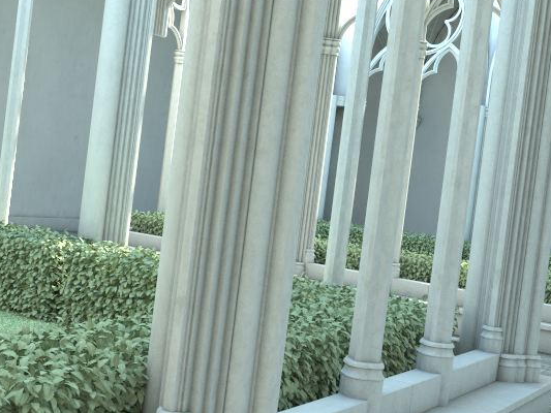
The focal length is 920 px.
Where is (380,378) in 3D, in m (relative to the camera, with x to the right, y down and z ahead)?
(0.62, 1.02, 5.52)

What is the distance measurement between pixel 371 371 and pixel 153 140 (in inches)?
751

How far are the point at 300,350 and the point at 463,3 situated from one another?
1791 cm

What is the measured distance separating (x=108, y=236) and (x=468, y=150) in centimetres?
493

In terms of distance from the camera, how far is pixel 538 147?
7.89 meters

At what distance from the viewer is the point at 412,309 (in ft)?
24.5

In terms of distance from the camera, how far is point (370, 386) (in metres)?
5.49

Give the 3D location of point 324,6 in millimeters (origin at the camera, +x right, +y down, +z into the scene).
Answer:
(207, -859, 3941)

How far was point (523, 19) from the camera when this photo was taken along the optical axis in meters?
7.88

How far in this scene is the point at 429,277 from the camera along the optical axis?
45.4 ft

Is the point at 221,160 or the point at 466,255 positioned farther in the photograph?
the point at 466,255

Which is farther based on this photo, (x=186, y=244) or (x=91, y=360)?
(x=91, y=360)

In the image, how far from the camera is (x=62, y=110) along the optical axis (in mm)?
20910

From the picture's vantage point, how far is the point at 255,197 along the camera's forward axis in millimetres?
3895

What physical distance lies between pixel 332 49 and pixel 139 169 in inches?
416

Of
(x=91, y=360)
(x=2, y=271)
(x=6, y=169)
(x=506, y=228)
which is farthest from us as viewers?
(x=6, y=169)

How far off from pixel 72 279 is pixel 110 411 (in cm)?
523

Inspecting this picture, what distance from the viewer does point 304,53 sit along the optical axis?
3917 mm

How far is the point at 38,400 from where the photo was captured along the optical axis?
365 cm

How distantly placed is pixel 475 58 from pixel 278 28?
3.06 metres

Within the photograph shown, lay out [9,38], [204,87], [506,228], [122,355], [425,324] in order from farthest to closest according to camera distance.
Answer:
[9,38]
[506,228]
[425,324]
[122,355]
[204,87]

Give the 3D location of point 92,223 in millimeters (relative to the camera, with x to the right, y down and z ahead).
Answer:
(-2035, 190, 10100)

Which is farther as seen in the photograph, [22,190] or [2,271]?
[22,190]
